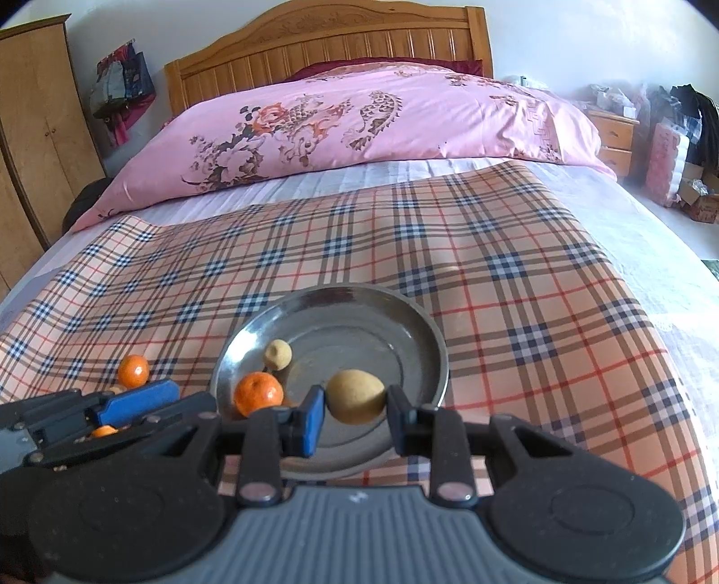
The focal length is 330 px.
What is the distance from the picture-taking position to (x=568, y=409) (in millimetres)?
221

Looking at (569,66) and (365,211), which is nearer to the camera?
(365,211)

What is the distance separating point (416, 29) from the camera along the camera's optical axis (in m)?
1.328

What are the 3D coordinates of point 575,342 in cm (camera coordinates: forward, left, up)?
(25.6, -19.4, -2.4)

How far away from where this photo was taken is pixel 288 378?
310mm

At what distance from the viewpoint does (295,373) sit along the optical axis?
0.314 meters

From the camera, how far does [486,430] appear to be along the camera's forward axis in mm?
87

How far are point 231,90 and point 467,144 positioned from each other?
1631mm

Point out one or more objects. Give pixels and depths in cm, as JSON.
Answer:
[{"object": "larger yellow fruit", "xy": [355, 396], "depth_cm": 13.3}, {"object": "small yellow fruit", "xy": [277, 354], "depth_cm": 30.6}, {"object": "round metal plate", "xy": [418, 333], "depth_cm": 30.7}]

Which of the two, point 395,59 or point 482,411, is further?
point 395,59

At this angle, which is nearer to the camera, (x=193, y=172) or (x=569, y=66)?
(x=193, y=172)

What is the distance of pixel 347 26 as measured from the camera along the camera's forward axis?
1.345 meters

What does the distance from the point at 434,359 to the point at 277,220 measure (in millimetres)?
379

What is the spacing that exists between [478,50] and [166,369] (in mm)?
2039

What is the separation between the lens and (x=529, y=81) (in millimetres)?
1400

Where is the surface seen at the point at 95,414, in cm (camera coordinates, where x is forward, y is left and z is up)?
(13.4, 14.2, -5.4)

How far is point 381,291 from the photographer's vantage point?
1.118 feet

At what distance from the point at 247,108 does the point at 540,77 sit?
178.2 cm
